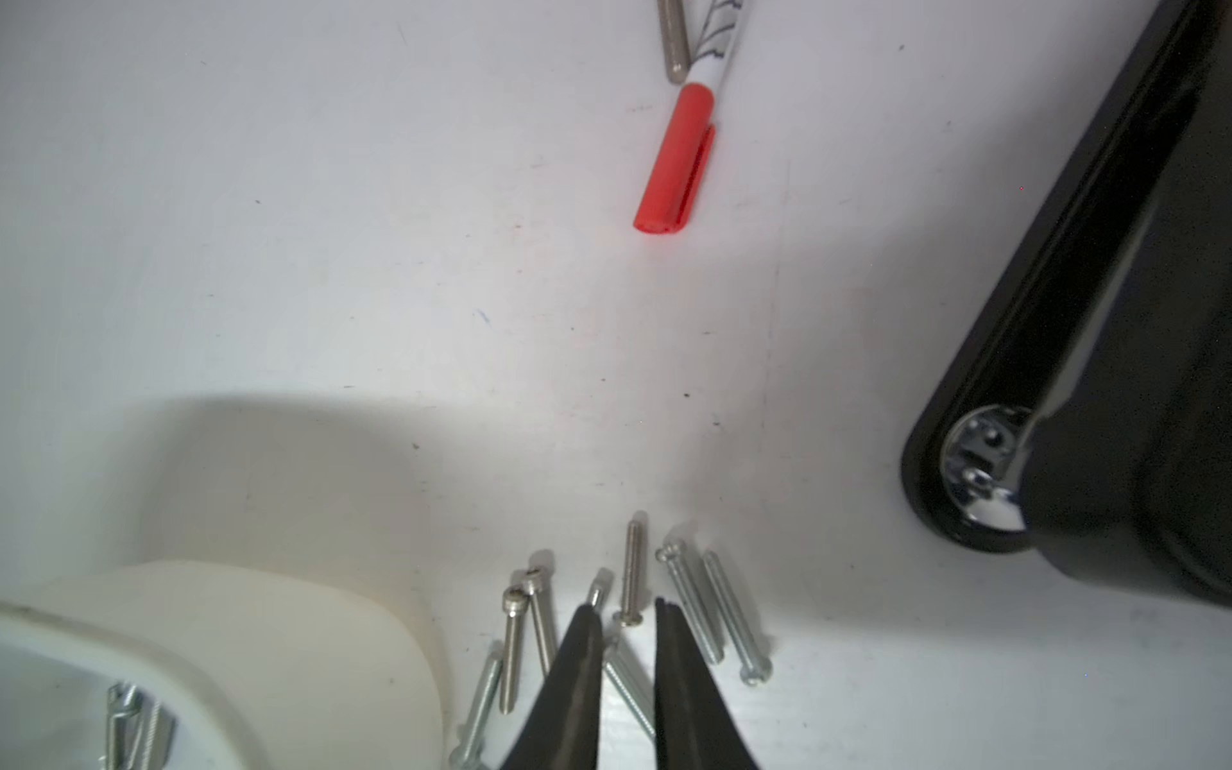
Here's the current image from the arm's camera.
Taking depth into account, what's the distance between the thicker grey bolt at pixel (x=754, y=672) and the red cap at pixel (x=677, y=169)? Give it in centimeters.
approx 13.4 cm

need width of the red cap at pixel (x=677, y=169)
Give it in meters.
Close to 0.015 m.

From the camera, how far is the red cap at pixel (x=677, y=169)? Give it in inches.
Roughly 5.0 in from the viewpoint.

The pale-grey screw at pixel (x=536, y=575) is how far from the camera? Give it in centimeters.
Estimated at 13.3 cm.

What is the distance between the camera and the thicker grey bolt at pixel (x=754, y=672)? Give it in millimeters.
Somewhere near 119 mm.

